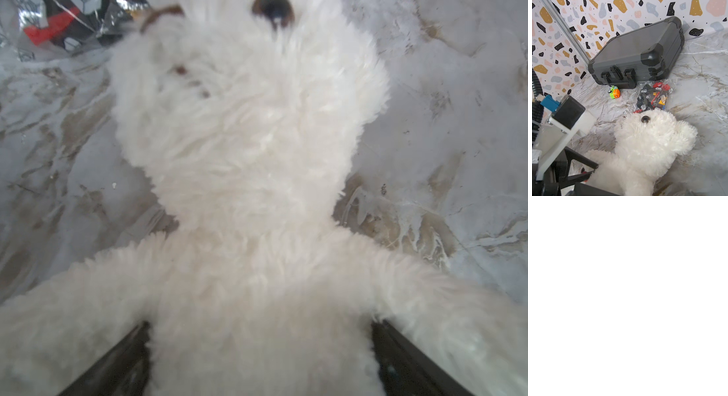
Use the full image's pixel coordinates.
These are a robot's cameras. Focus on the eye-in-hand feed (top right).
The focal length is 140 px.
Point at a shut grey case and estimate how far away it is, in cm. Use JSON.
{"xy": [636, 53], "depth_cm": 41.5}
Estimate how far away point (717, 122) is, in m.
0.277
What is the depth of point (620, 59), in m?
0.452
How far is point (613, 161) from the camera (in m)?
0.228
